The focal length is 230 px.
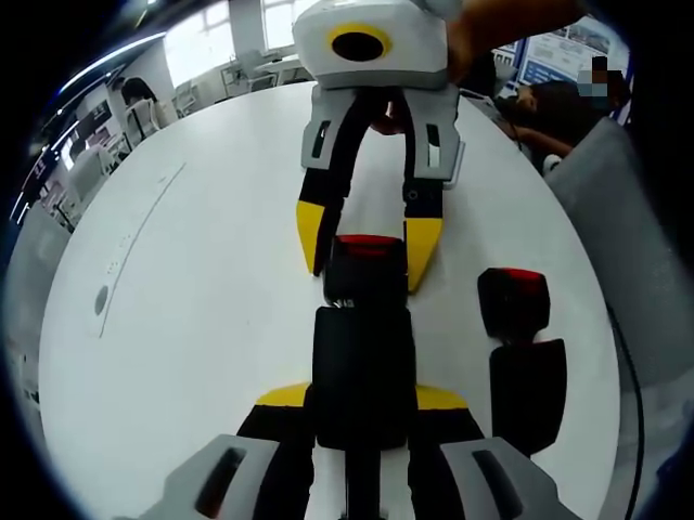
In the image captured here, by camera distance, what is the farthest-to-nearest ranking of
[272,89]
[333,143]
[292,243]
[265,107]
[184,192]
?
[272,89], [265,107], [184,192], [292,243], [333,143]

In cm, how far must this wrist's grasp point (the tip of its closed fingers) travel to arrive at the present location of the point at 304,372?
3.8

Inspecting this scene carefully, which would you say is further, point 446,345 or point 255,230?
point 255,230

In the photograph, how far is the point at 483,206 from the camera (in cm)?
19.7

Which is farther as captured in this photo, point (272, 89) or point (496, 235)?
point (272, 89)

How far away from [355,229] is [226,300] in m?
0.115

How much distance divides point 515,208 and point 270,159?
0.289 metres

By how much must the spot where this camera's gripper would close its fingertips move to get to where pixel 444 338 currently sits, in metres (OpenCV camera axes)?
(0.053, -0.019, 0.022)

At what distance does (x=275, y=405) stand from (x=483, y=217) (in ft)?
0.717

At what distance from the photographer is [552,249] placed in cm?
17.4

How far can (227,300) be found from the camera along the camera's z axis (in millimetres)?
151

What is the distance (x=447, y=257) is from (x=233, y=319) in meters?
0.165

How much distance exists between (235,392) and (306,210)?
128mm

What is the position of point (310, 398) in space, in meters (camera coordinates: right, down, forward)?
(-0.021, 0.053, 0.090)

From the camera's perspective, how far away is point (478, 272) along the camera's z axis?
0.161 m

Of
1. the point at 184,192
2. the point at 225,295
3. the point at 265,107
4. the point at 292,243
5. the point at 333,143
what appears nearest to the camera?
the point at 333,143

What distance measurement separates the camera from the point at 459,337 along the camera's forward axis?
13.7 cm

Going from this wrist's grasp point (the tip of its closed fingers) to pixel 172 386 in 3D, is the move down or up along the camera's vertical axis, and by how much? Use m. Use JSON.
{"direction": "down", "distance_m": 0.023}

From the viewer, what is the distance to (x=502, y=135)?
0.985ft

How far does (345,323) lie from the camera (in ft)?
0.362

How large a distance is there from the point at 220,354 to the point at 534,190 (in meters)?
0.380

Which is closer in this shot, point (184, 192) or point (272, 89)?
point (184, 192)

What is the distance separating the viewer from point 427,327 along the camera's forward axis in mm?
141

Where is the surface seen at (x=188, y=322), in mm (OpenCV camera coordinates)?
(-133, 35, 142)

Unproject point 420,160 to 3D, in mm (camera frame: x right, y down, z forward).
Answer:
(36, -67, 115)

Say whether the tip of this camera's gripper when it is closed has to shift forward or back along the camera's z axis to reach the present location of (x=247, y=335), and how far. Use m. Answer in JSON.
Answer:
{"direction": "forward", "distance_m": 0.024}

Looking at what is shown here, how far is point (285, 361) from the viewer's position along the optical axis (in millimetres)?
132
